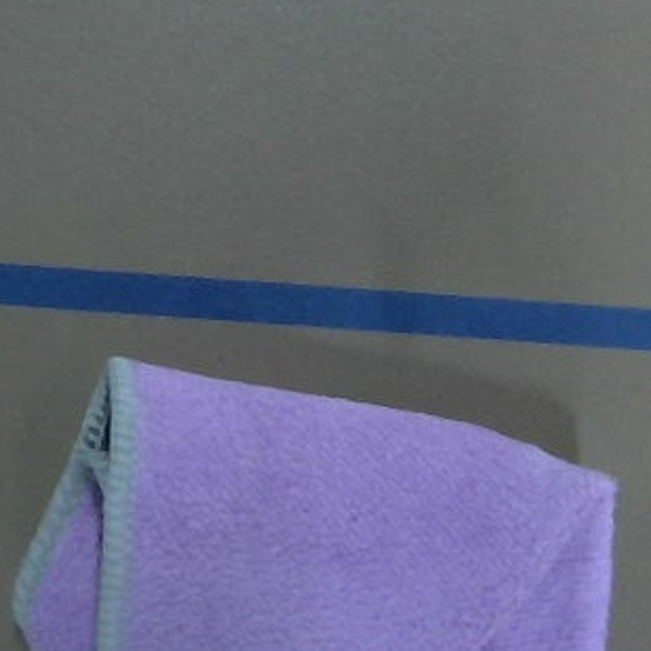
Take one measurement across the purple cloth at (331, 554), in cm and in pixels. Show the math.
True size ≈ 13.0 cm
Edges: (34, 542), (609, 567)
Size in pixels = √((609 − 34)² + (567 − 542)²) = 576 px
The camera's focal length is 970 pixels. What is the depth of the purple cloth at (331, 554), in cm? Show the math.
Depth = focal length × true size / size in pixels = 970 × 13.0 / 576 = 21.9 cm
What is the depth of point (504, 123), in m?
0.24
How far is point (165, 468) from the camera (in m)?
0.21
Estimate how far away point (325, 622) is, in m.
0.21
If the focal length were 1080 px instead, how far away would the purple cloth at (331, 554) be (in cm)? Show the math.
Depth = focal length × true size / size in pixels = 1080 × 13.0 / 576 = 24.4 cm
